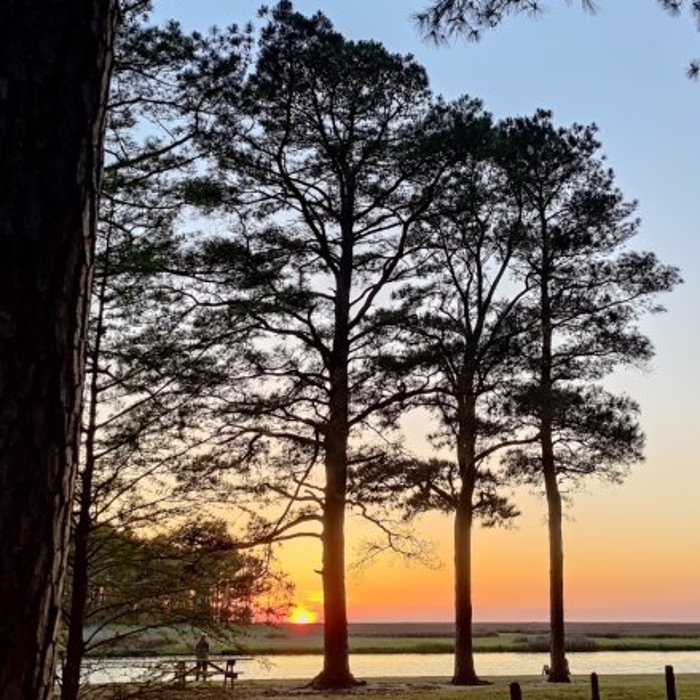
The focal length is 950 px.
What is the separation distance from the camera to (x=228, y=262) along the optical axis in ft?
63.2

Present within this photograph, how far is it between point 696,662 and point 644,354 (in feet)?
59.4

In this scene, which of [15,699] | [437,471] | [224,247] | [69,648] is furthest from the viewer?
[437,471]

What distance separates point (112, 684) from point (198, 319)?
9742 mm

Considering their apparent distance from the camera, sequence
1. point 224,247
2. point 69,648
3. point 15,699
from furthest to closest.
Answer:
point 224,247
point 69,648
point 15,699

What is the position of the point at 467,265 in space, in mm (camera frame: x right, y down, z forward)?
(3360, -2409, 26688)

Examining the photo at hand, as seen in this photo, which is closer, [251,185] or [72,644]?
[72,644]

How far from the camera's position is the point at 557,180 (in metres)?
26.6

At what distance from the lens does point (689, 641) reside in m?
58.0

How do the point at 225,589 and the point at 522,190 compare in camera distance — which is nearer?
the point at 225,589

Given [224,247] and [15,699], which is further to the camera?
[224,247]

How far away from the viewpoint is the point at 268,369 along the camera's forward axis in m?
21.9

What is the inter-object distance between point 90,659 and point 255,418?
1214 centimetres

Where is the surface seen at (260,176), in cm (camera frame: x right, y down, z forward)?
(-203, -396, 2152)

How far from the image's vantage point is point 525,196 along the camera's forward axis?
26486mm

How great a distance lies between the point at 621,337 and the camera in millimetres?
25294

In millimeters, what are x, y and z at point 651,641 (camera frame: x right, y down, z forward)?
(18128, 17500, 57048)

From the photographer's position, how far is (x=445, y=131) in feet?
72.0

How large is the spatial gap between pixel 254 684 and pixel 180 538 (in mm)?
16402

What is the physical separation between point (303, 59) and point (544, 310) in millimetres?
9649

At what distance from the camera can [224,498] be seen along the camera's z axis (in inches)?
459

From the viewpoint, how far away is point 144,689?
9869 mm

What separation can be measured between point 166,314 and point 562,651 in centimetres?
1726
